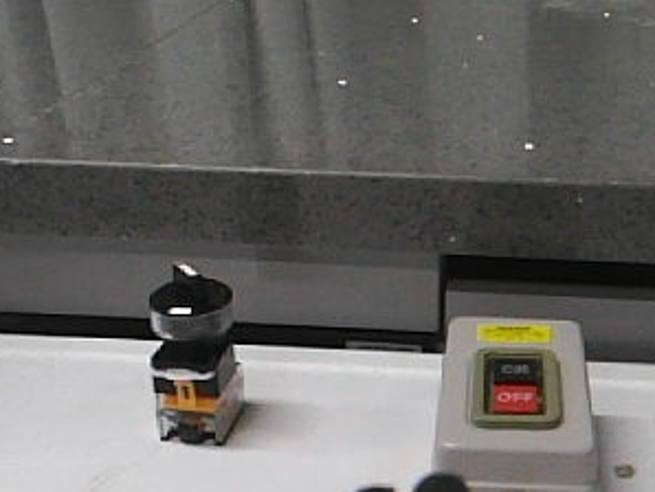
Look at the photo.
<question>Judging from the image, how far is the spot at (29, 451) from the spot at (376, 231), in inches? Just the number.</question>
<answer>7.1</answer>
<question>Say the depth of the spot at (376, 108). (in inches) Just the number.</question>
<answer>23.7</answer>
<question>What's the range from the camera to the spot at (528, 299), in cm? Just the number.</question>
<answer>52.2</answer>
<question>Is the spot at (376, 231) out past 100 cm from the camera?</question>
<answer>no</answer>
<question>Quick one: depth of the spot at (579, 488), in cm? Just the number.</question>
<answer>37.2</answer>
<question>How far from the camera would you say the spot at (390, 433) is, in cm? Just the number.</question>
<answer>47.4</answer>
